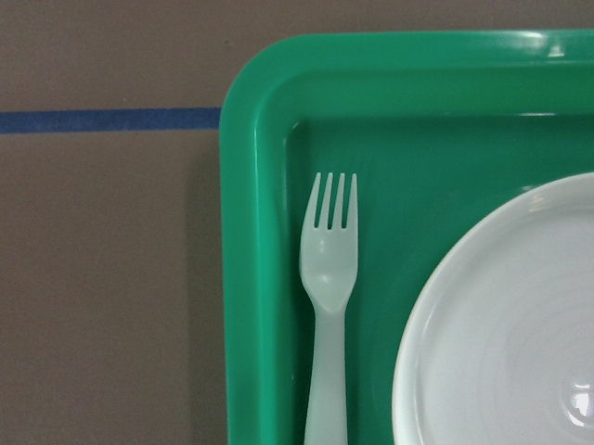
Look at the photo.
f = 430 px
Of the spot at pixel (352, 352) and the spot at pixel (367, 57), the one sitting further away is the spot at pixel (352, 352).
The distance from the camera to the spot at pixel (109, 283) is 0.197 m.
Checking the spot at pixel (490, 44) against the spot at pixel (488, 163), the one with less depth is the spot at pixel (490, 44).
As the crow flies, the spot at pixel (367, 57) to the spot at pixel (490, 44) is 0.047 m.
